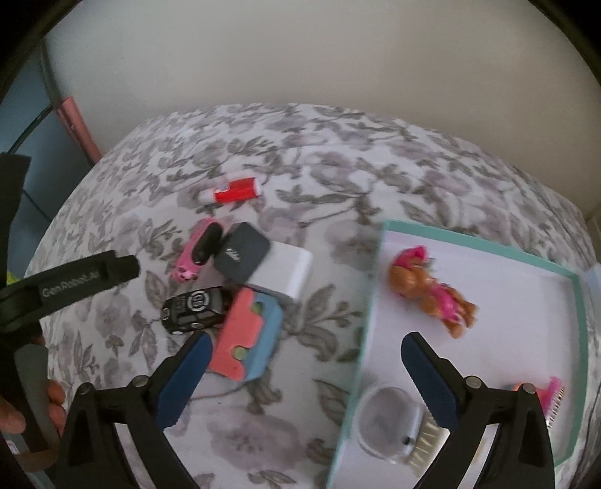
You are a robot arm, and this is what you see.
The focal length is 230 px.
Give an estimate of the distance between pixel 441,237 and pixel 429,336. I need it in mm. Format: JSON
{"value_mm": 87}
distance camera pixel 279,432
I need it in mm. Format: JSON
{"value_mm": 138}
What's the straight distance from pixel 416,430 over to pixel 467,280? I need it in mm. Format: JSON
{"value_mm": 138}
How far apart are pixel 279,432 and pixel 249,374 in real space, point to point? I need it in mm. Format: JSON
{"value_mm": 53}
